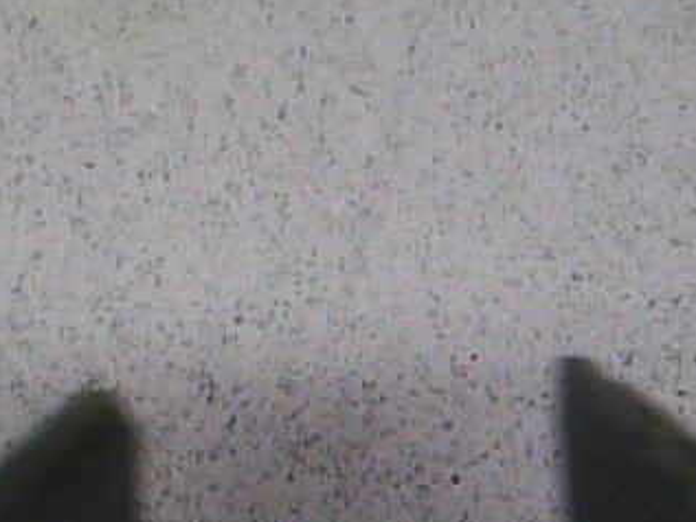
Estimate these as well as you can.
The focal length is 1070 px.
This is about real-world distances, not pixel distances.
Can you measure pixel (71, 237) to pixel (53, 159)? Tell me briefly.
0.024 m
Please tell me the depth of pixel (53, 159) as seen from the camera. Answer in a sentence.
It's 0.293 m away.
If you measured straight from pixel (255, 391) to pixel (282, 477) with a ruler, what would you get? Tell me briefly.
Around 0.022 m.
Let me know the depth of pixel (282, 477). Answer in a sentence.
I'd say 0.266 m.
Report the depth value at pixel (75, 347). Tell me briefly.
Depth: 0.273 m.
